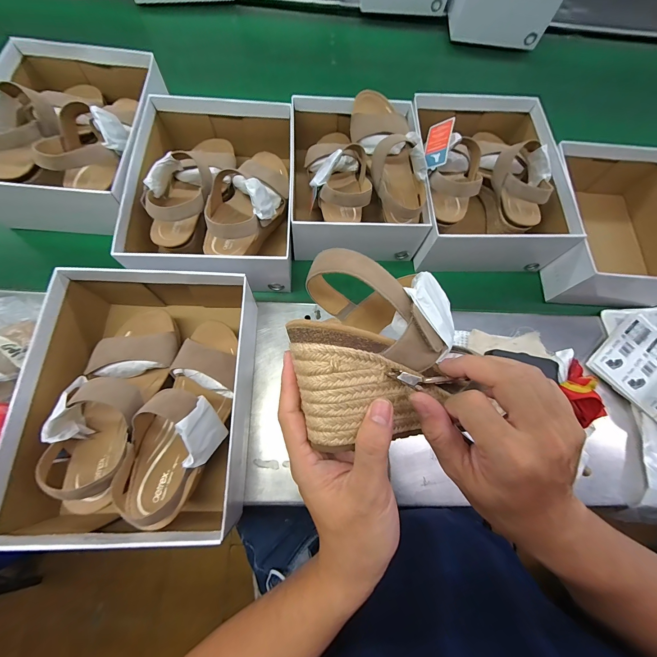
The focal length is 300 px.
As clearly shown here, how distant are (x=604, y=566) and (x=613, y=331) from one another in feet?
1.530

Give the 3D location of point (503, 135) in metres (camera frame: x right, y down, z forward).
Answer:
(0.349, -0.386, 0.603)

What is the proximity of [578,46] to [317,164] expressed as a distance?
94.2cm

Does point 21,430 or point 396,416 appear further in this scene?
point 21,430

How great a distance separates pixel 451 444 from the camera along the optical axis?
192 millimetres

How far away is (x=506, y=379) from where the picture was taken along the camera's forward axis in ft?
0.577

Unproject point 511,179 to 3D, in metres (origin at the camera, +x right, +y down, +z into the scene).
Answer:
(0.293, -0.240, 0.484)

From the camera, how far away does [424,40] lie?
2.667 ft

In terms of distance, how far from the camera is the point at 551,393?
18.6 centimetres

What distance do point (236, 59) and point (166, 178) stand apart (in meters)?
0.512

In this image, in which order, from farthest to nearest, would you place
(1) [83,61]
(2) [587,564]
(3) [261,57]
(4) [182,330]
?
(3) [261,57] > (1) [83,61] > (4) [182,330] > (2) [587,564]

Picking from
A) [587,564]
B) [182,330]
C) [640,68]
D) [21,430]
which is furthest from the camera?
[640,68]

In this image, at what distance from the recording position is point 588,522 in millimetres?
199

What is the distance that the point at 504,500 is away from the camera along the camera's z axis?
0.576ft

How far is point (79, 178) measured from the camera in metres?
0.466

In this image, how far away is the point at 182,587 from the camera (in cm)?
98.9

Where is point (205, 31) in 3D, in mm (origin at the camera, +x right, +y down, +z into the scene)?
(-310, -749, 761)

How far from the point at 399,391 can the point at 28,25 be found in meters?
1.182

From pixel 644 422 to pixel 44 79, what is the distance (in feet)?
3.863

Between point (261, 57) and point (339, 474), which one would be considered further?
point (261, 57)

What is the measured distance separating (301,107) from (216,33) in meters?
0.482

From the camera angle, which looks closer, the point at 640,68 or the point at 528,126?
the point at 528,126

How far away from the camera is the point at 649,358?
1.591 ft
